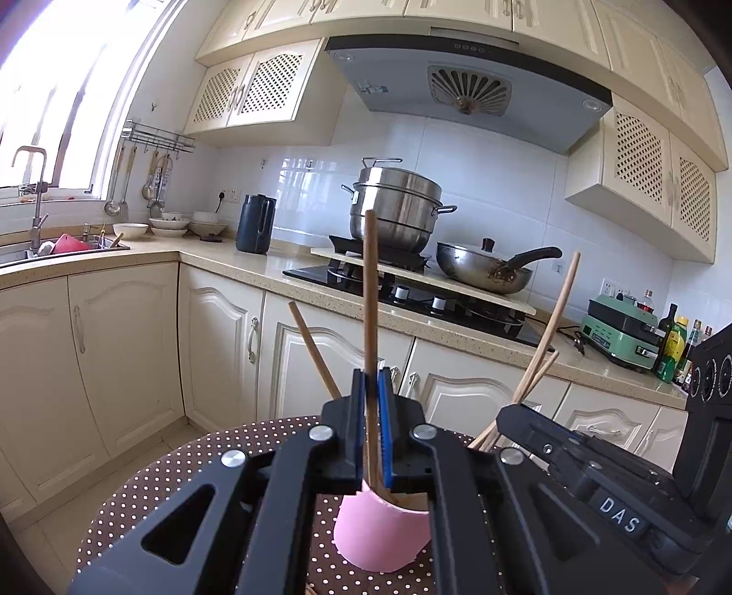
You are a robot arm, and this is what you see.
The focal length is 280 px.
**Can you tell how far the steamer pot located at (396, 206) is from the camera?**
77.6 centimetres.

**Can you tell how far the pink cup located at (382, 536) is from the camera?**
13.8 centimetres.

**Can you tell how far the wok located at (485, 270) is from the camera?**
69.5 centimetres.

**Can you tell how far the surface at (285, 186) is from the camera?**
127.9 centimetres.

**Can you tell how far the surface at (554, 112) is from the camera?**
60.9 centimetres.

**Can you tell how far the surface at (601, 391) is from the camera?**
49.7 centimetres.

